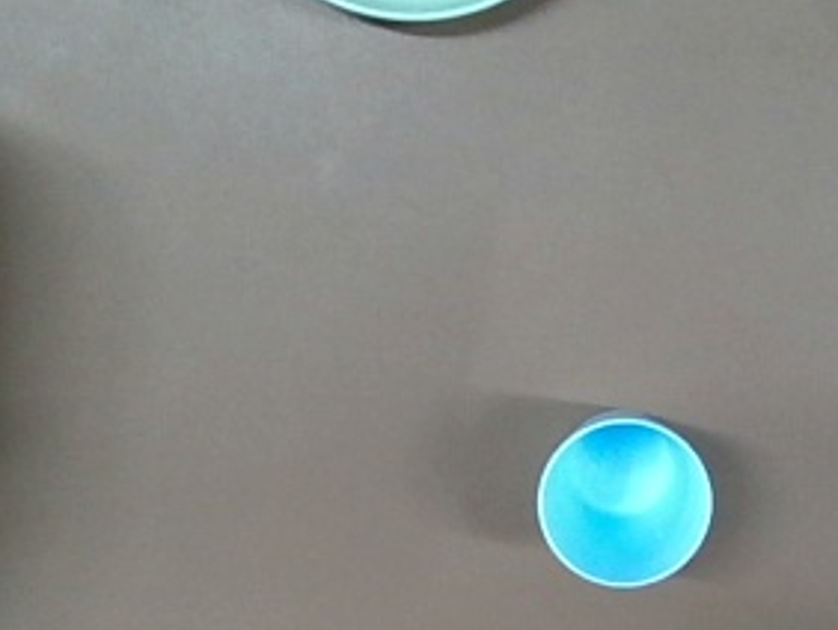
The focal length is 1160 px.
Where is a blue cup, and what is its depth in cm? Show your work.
Position in the image: (625, 494)
Edges: (563, 563), (685, 442)
Size in the image = sqrt((685 - 563)**2 + (563 - 442)**2) = 172 px
Actual size ~ 8.5 cm
Depth = focal length * actual size / size in the image = 1160 * 8.5 / 172 = 57.3 cm
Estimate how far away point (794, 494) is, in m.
0.593
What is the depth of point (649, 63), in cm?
54.8
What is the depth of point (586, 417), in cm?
58.9
